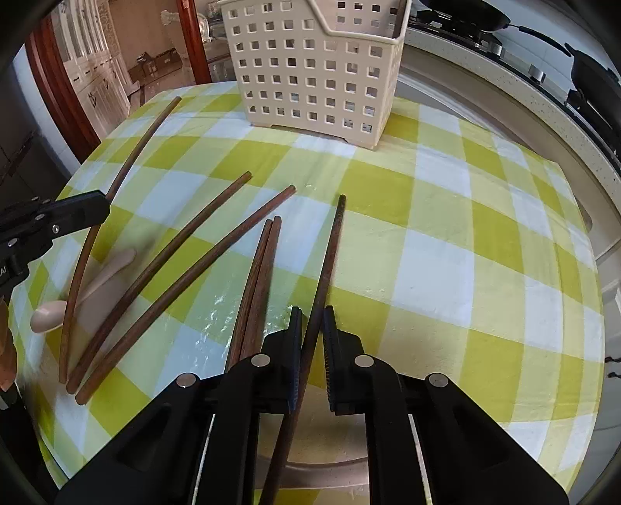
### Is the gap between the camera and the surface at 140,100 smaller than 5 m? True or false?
True.

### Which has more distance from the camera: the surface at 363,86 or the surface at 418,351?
surface at 363,86

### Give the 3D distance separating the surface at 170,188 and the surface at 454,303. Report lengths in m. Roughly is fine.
0.25

